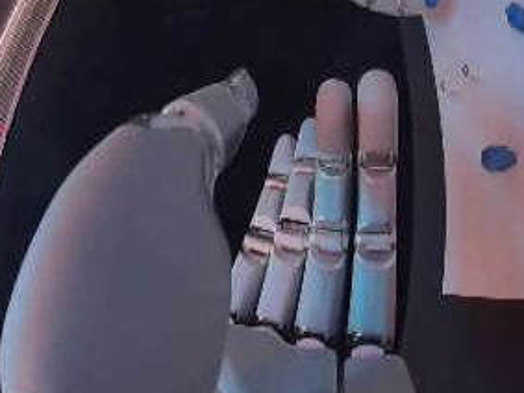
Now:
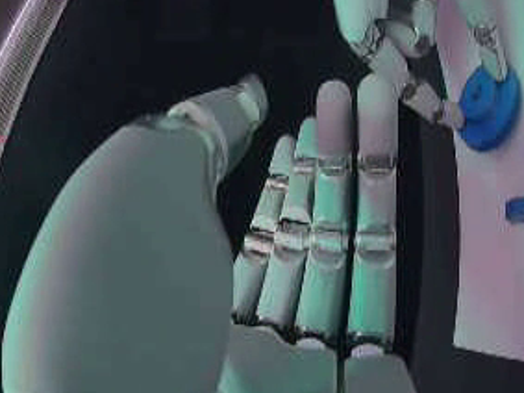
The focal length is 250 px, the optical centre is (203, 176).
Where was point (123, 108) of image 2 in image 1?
[121, 96]
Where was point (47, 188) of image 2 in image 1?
[50, 174]
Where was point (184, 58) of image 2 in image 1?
[181, 40]
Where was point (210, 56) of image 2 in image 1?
[206, 37]
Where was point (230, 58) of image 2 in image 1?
[226, 38]
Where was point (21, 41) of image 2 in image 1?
[18, 33]
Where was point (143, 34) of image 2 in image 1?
[140, 18]
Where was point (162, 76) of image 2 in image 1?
[160, 59]
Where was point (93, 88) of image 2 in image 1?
[92, 74]
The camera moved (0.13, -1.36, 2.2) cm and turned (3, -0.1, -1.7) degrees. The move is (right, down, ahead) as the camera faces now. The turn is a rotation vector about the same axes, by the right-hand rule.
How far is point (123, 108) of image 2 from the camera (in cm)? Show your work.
In image 1: (121, 96)
Lens distortion: too large to triangulate
Depth ~ 80.2 cm
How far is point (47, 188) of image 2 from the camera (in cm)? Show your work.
In image 1: (50, 174)
Lens distortion: too large to triangulate
Depth ~ 80.7 cm
